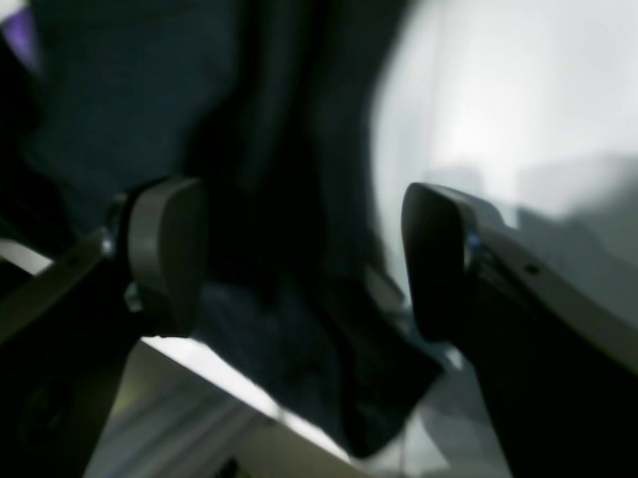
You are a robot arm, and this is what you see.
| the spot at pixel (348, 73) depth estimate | 10.9 cm |
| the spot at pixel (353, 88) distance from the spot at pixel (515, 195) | 5.3 cm |
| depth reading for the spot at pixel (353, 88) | 10.8 cm |
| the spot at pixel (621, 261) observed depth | 8.7 cm |
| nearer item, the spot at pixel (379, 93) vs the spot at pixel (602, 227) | The spot at pixel (602, 227) |
